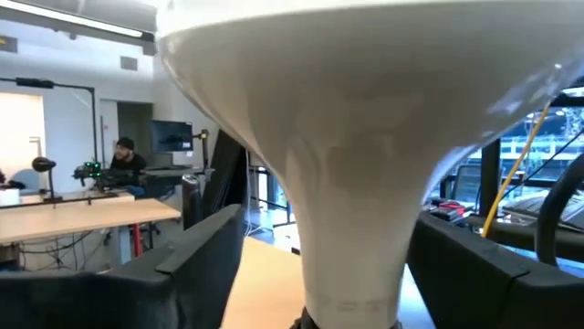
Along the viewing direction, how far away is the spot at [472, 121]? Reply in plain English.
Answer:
Somewhere near 62 mm.
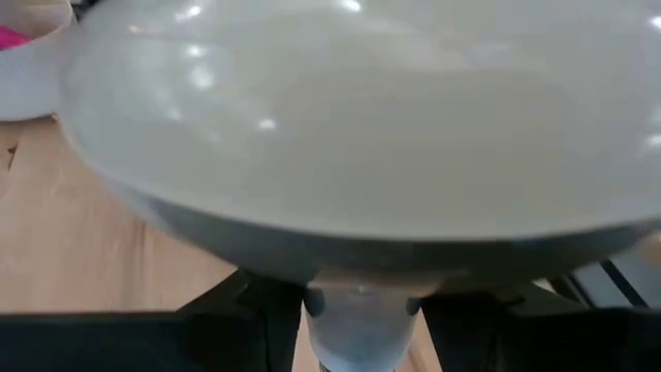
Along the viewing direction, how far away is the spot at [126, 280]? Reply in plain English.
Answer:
Somewhere near 293 mm.
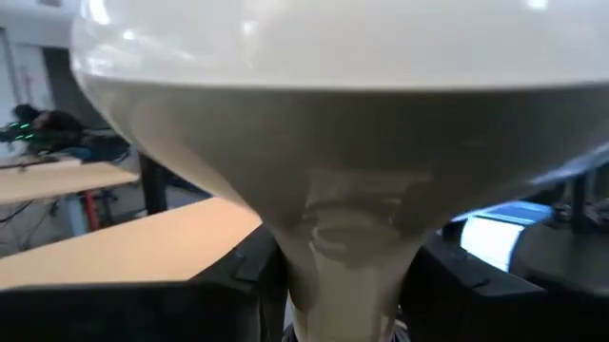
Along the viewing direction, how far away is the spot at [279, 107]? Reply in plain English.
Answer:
Somewhere near 45 mm.
